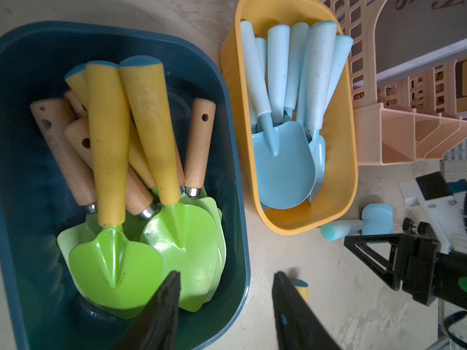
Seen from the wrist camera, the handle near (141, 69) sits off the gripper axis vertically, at 85 mm up.
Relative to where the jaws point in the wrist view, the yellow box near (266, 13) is 133 mm up.
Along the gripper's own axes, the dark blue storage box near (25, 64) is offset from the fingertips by 137 mm to the left, 88 mm up and 85 mm forward.
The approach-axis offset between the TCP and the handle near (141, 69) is 62 mm.
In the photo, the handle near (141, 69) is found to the left of the gripper.
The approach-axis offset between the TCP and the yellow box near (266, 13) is 197 mm.
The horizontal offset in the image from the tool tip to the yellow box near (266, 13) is 39 mm to the right.
